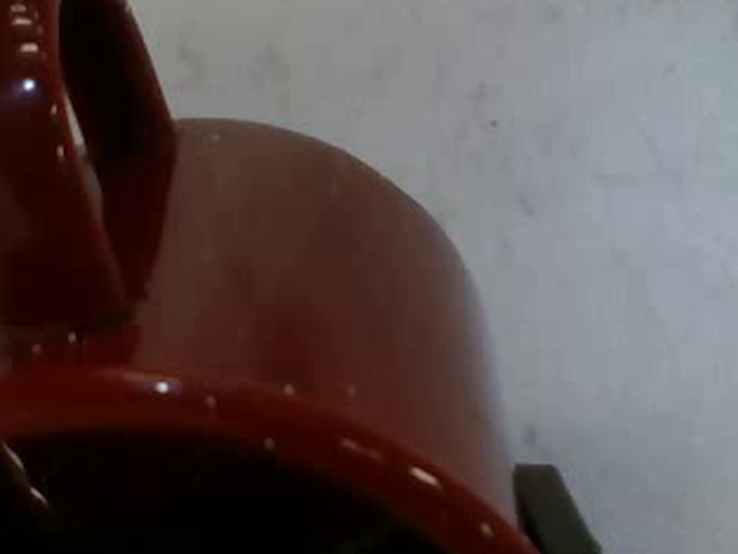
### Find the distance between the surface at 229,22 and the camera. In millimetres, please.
268 millimetres from the camera.

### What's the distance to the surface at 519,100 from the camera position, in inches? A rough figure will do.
10 inches or so.

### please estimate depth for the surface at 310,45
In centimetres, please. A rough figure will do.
Estimated at 27 centimetres.

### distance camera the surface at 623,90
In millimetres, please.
The depth is 255 millimetres.

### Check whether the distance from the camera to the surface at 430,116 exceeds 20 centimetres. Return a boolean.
True

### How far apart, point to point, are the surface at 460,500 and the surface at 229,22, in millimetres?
166 millimetres

